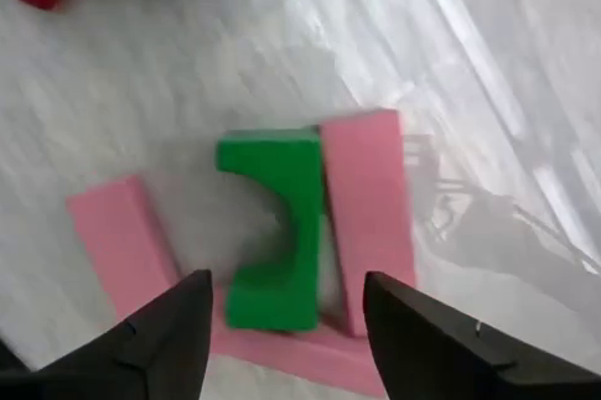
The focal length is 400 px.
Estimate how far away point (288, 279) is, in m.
0.128
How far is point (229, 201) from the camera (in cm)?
14.9
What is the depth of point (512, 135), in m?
0.134
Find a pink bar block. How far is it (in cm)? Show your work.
Position in the image: (361, 138)
Edge pixels: (334, 227), (410, 218)
Size in pixels = √((410 − 334)² + (227 − 218)²) = 77 px
Real size ≈ 2.5 cm
Distance from the camera = focal length × real size ÷ size in pixels = 400 × 2.5 ÷ 77 = 13.0 cm
